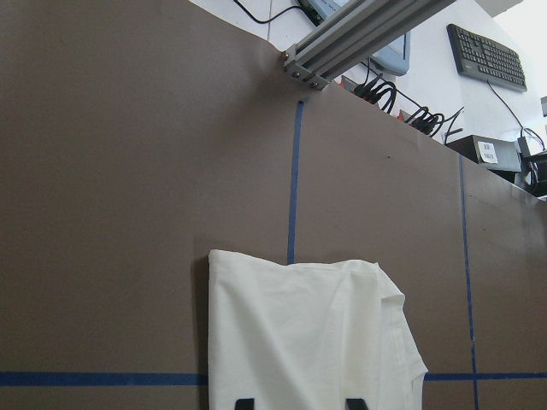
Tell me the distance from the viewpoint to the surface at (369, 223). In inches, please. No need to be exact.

22 inches

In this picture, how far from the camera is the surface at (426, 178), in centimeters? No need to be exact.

68 centimeters

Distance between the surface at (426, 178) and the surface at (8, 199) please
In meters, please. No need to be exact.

0.60 meters

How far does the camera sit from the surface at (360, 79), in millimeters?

770 millimeters

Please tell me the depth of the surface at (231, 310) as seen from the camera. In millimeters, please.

400 millimeters

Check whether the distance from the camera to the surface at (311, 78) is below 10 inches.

no

